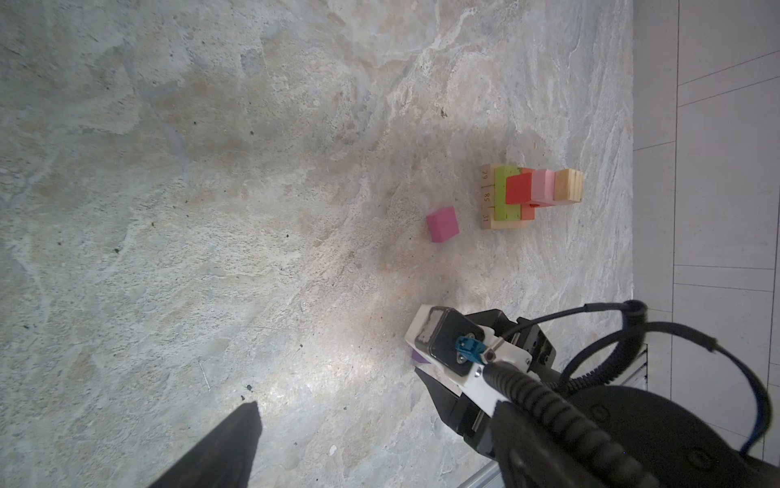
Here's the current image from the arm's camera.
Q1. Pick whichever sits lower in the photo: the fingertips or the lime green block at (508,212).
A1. the fingertips

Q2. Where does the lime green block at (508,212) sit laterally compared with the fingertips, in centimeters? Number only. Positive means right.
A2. 16.3

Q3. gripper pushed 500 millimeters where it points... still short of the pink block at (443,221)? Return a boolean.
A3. false

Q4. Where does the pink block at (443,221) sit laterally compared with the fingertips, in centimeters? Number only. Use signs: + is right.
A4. 7.6

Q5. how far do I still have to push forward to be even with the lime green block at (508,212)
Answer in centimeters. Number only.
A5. 25.4

